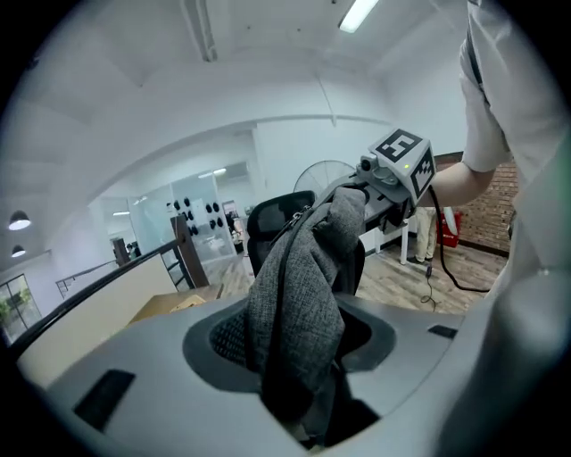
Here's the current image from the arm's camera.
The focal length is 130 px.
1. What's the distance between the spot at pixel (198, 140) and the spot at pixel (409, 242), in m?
I'd say 3.750 m.
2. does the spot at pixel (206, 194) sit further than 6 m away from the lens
nope
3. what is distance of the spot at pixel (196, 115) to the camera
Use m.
It's 1.190 m away.
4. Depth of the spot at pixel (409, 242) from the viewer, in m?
1.998 m from the camera.
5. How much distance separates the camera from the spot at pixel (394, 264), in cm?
About 161.5 cm from the camera.
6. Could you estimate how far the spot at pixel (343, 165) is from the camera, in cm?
Depth: 121.3 cm.
